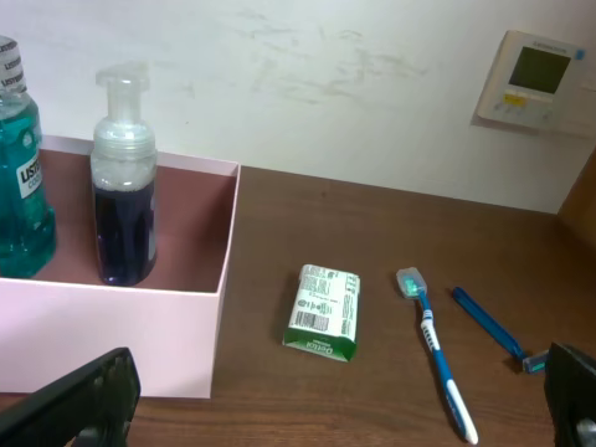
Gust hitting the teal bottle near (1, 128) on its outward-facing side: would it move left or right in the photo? Right.
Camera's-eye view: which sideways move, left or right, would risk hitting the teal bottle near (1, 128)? Left.
